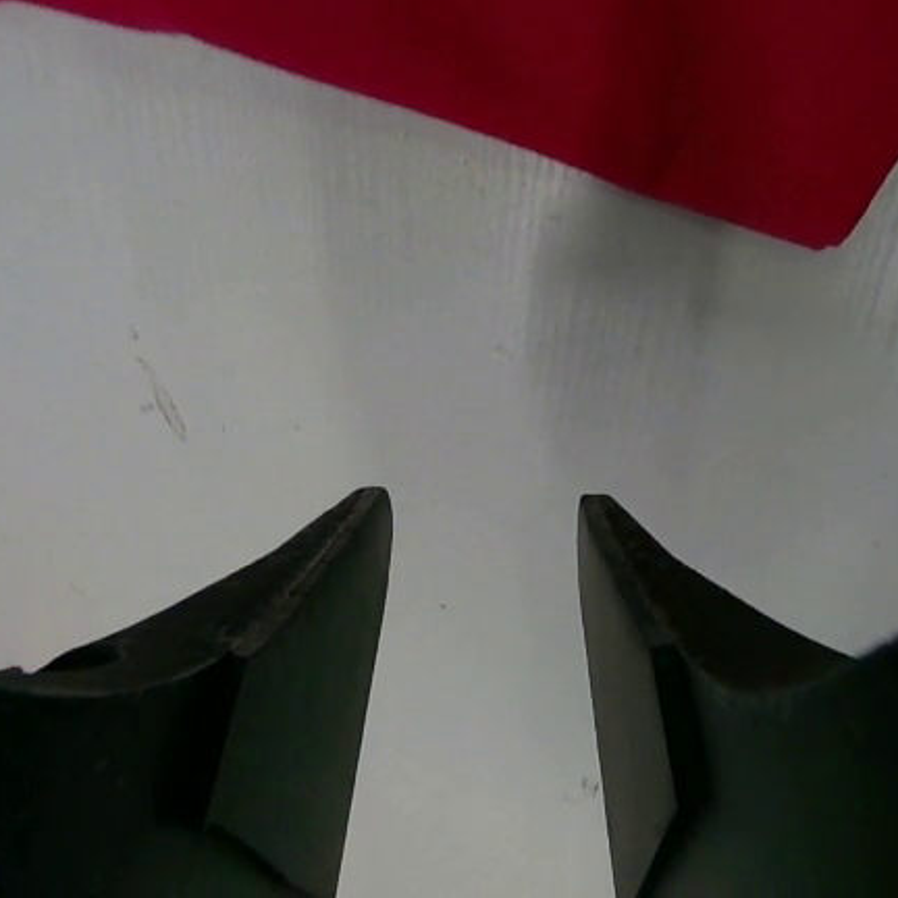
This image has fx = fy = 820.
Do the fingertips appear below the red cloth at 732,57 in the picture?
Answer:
yes
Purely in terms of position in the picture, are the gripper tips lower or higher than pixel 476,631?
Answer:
higher
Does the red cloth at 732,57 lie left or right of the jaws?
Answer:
right
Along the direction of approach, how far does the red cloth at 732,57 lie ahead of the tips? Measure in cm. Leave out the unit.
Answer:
6.4
